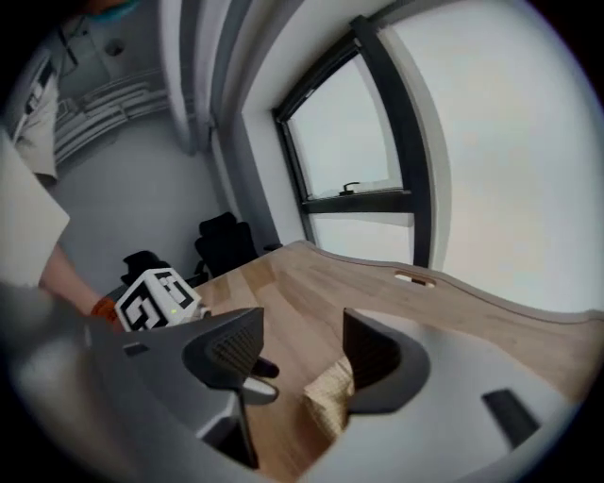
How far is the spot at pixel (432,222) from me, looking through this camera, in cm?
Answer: 44.9 centimeters, roughly.
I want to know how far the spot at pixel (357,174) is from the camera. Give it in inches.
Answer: Somewhere near 29.9 inches.
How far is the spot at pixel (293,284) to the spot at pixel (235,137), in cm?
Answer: Close to 150.7 centimeters.
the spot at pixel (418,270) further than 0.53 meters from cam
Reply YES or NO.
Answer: NO
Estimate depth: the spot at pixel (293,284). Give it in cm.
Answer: It's roughly 47.1 centimeters from the lens.
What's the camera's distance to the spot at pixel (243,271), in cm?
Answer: Roughly 68.4 centimeters.
